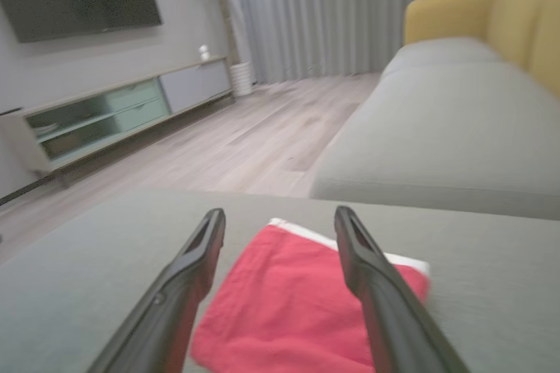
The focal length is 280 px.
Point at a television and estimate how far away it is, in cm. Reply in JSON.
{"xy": [60, 3], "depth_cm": 176.1}
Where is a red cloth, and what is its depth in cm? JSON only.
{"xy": [282, 324], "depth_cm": 20.5}
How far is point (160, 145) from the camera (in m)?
2.184
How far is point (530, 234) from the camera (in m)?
0.303
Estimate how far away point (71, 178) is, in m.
1.906
